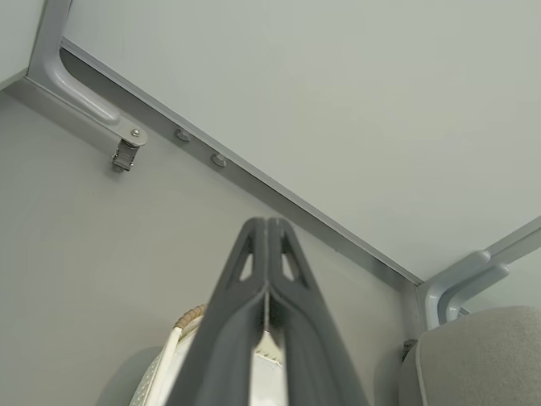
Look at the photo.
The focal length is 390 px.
(1) How far away from the viewer does pixel <121, 242> sit? (Unit: millimetres) Answer in JSON.
Solution: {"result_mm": 631}
(2) Farther one, pixel <55, 150> or pixel <350, 321>? Answer in JSON.
Solution: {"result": "pixel <350, 321>"}
(3) camera to pixel <208, 14> distance pls
(Unit: millimetres) Answer in JSON.
Solution: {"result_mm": 682}
(4) depth from camera for pixel <173, 305>
(Unit: millimetres) Answer in JSON.
Solution: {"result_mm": 611}
(5) What's the distance to pixel <68, 237> from the camera position? (Unit: millimetres) Answer in JSON.
Solution: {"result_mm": 582}
(6) More than 900 mm between the camera and pixel <505, 84>? Answer in JSON.
Solution: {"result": false}
(7) Give me the direct distance from pixel <350, 321> to pixel <121, 242>. (Unit: millimetres) Answer in JSON.
Solution: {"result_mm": 500}
